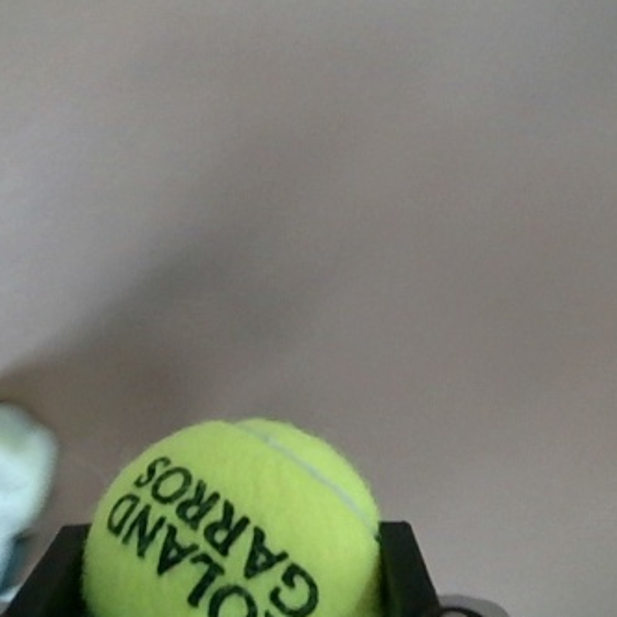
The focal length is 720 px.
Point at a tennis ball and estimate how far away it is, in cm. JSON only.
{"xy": [230, 580], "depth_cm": 11.9}
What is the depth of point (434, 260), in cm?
37.6
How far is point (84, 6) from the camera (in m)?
0.327
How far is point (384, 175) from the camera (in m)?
0.357
